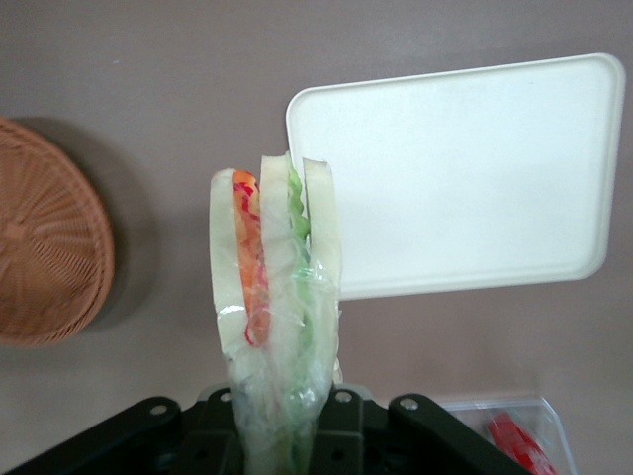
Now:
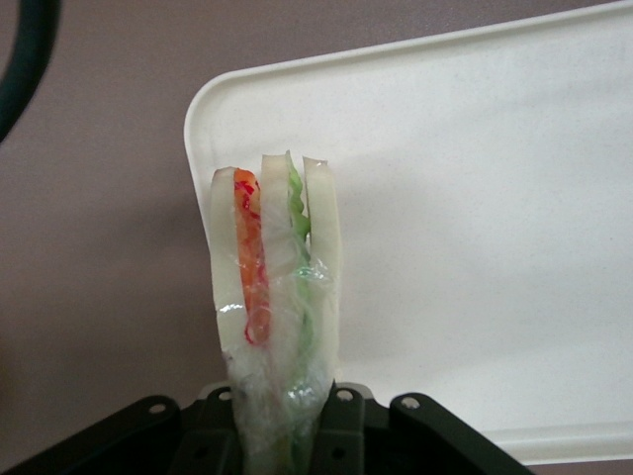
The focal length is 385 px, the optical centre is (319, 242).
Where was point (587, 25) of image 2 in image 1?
[469, 75]
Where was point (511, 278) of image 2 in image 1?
[436, 192]
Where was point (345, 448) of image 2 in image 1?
on the gripper
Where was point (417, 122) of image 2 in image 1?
[394, 114]
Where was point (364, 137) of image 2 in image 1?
[369, 120]
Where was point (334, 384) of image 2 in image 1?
on the gripper
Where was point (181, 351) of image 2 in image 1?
hidden
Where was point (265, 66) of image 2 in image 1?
[326, 85]
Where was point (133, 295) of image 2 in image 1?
hidden
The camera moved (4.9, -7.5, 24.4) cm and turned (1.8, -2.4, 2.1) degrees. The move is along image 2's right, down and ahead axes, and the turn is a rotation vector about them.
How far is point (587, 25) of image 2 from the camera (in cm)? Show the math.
In image 1: (469, 75)
Lens distortion: small
With the camera's turn undone = (469, 75) rotated by (-1.8, 2.4, -2.1) degrees = (480, 81)
Shift in x = 480 - 587 = -107 px
Pixels from centre = 480 - 319 = 161 px
Depth = (focal length * move right - pixels from centre * move ahead) / shift = (385 * 4.9 - 161 * 24.4) / (-107) = (1886.5 - 3928.4) / (-107) = -2041.9 / (-107) = 19.1 cm
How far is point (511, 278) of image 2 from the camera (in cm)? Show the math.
In image 1: (436, 192)
Lens distortion: small
With the camera's turn undone = (436, 192) rotated by (-1.8, 2.4, -2.1) degrees = (452, 199)
Shift in y = 199 - 278 = -79 px
Pixels from centre = 199 - 242 = -43 px
Depth = (focal length * move down - pixels from centre * move ahead) / shift = (385 * (-7.5) - (-43) * 24.4) / (-79) = (-2887.5 - (-1049.2)) / (-79) = -1838.3 / (-79) = 23.3 cm
